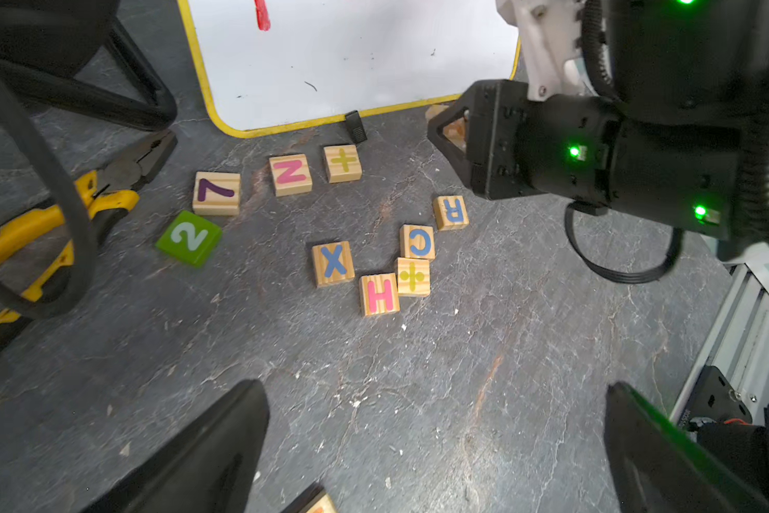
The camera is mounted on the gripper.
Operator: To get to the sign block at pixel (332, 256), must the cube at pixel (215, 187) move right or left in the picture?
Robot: right
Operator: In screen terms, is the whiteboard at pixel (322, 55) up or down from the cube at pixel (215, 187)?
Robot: up
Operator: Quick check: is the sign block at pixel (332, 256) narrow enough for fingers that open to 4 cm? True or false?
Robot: true
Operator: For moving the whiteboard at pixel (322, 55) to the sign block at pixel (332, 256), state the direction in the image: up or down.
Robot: down
